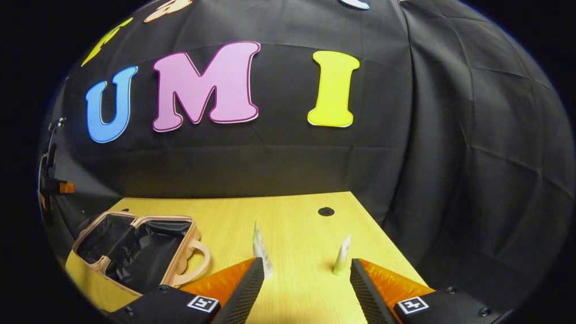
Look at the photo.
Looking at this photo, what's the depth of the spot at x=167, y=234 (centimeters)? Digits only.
42.0
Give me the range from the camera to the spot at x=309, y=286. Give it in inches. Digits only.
11.3
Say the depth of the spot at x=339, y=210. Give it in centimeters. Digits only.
58.9
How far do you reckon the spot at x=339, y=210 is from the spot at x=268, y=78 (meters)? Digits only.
0.545
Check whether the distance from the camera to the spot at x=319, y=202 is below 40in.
yes
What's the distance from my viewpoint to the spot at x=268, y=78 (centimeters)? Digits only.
51.7
